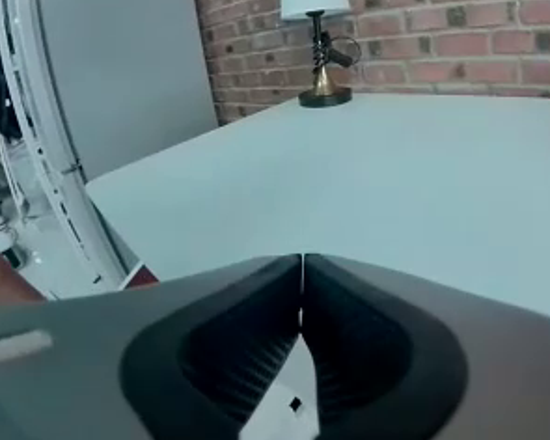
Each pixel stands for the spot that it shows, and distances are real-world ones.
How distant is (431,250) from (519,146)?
227mm

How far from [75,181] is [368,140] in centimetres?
76.7

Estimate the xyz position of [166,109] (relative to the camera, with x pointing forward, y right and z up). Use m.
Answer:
(0.828, -0.355, 0.334)

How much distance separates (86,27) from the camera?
0.556 m

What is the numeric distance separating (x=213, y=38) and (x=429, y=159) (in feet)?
2.962

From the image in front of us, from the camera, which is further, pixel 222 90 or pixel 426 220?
pixel 222 90

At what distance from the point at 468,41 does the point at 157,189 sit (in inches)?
24.84

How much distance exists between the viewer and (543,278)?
147mm

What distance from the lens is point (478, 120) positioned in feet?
1.182

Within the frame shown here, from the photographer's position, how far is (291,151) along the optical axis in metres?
0.407

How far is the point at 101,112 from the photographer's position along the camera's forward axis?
690mm

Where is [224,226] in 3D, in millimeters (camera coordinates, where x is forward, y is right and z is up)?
(283, -49, -7)

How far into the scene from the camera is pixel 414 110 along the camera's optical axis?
45.7cm

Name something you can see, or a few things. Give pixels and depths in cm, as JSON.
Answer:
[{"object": "small lamp", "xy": [316, 13], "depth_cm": 46.9}]

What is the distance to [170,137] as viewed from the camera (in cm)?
87.6

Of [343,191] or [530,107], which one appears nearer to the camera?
[343,191]

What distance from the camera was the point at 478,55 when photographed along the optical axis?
411 millimetres

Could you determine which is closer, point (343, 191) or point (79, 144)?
point (343, 191)
